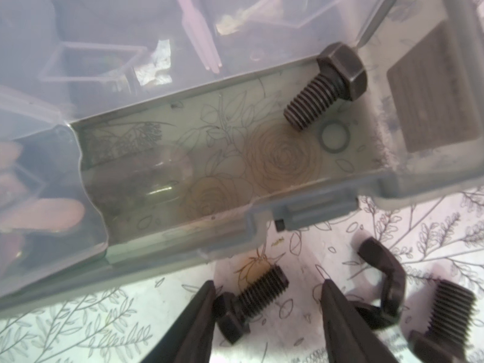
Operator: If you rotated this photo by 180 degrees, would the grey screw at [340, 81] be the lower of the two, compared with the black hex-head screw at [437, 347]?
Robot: yes
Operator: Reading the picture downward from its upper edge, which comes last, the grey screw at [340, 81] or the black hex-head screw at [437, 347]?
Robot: the black hex-head screw
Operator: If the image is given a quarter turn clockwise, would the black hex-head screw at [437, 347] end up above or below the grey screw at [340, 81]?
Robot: below
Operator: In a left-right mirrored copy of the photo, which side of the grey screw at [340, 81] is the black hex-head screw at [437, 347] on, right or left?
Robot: left
